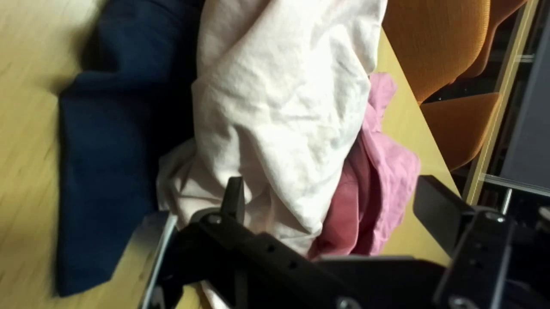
1. what depth is the spot at pixel <523, 131> at
Roughly is fine. Reply in plain English.
I'd estimate 230 centimeters.
2. The spot at pixel <299, 261> or the spot at pixel <114, 167>, which one's closer? Reply in plain English.
The spot at pixel <299, 261>, I think.
3. what is distance between the spot at pixel <523, 131> and the spot at pixel <178, 171>
Roughly is fine. Reply in plain English.
Close to 281 centimeters.
4. In this picture, how far from the camera is the spot at pixel <178, 171>? Roughly is fine. Reply in plain English.
It's roughly 20 centimeters from the lens.
5. What's the as-the-crow-flies distance from the spot at pixel <524, 129> to the spot at pixel <116, 180>? Roughly is fine. Reply in plain English.
Roughly 284 centimeters.
6. What's the camera-distance offset of the spot at pixel <524, 129> beyond the spot at pixel <253, 30>? Roughly is fine. Reply in plain English.
The spot at pixel <524, 129> is 212 centimeters farther back.
7. depth of the spot at pixel <116, 180>
Roughly is fine. Reply in plain English.
Around 20 centimeters.
